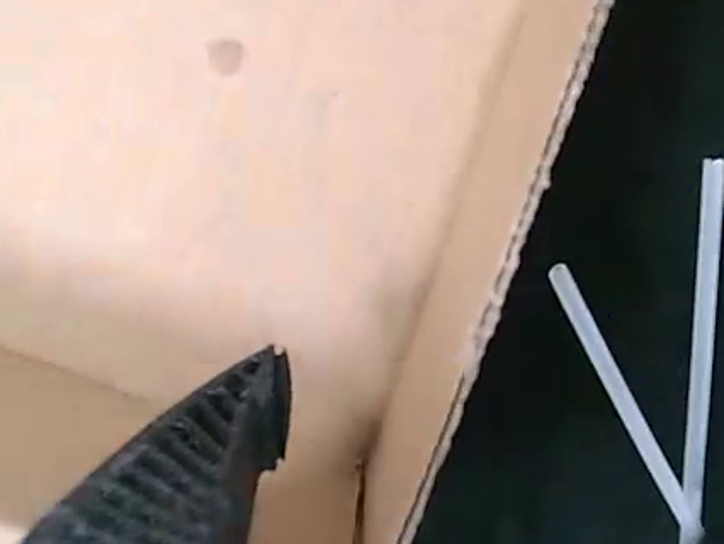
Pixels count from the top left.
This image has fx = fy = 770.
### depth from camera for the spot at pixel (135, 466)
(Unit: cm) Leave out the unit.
10.1

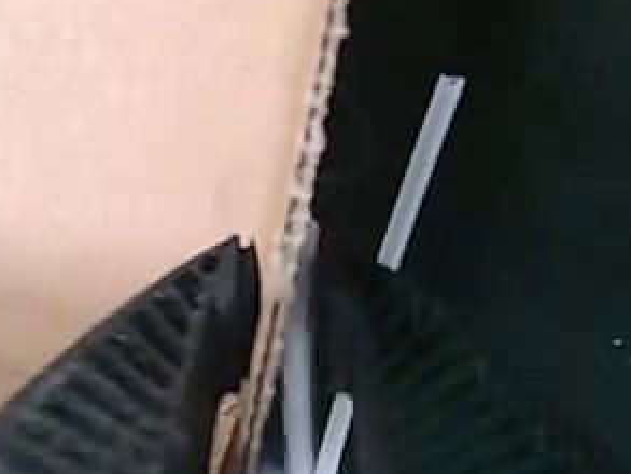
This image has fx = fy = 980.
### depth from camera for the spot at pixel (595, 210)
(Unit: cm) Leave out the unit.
14.6

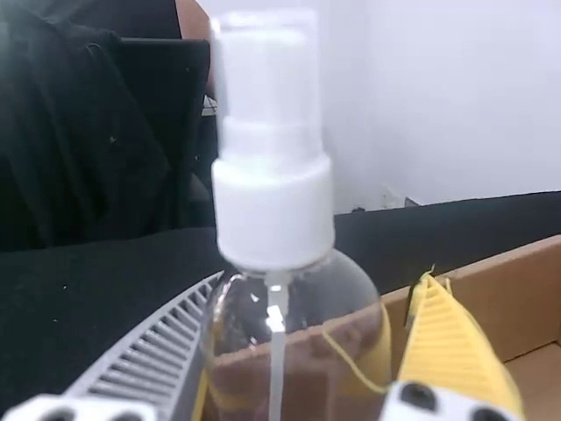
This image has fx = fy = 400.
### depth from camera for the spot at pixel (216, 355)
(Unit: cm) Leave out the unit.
9.8

